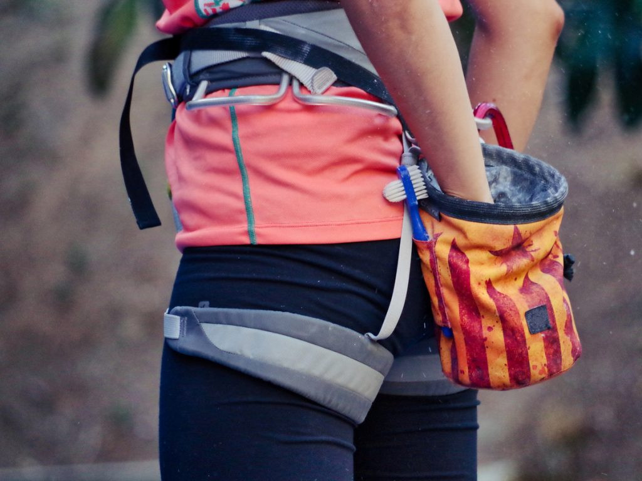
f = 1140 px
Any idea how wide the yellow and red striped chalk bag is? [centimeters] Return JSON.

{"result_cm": 12.8}

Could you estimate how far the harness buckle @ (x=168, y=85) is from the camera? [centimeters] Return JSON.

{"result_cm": 107.7}

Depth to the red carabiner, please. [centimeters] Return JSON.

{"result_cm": 112.3}

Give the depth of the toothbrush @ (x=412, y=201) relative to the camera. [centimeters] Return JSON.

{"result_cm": 99.3}

